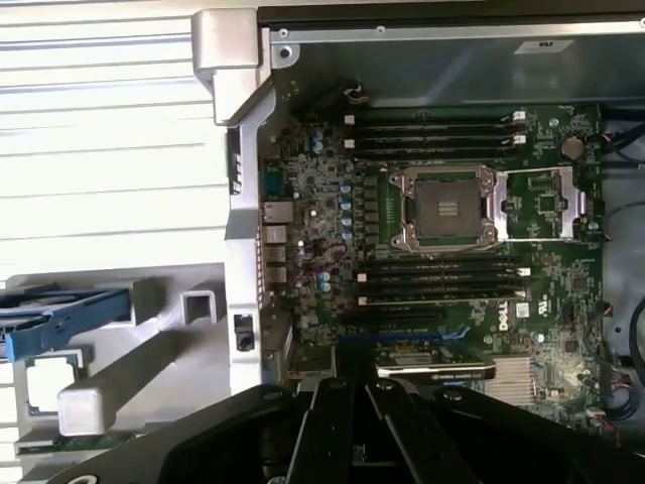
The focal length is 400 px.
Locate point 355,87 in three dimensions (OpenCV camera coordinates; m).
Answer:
(0.024, -0.122, 0.303)

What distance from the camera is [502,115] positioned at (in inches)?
13.83

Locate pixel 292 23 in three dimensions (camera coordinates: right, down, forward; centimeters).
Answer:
(-1.6, -11.4, 20.3)

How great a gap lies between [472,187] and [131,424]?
1.272ft

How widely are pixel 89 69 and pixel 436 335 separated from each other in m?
0.41

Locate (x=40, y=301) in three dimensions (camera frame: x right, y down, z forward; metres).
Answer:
(-0.226, 0.044, 0.316)

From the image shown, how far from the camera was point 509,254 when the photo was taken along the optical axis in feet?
1.17

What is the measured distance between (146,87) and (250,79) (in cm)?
21.8

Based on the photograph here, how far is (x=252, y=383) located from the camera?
0.21 m

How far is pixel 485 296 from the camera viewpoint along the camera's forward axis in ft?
1.16

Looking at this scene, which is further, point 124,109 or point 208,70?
point 124,109

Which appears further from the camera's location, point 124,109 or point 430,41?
point 124,109

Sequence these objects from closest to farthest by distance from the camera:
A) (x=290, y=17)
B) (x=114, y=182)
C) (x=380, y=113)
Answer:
1. (x=290, y=17)
2. (x=380, y=113)
3. (x=114, y=182)

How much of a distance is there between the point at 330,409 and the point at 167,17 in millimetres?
398

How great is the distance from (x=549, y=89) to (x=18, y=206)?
0.49 metres

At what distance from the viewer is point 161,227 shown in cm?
37.7

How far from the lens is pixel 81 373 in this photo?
373mm

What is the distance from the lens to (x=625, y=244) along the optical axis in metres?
0.37

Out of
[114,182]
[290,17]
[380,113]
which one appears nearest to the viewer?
[290,17]

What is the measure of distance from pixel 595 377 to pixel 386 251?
0.23 meters

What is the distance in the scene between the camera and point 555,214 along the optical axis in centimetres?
35.7

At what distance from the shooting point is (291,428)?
0.11 metres

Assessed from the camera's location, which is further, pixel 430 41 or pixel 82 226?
pixel 82 226
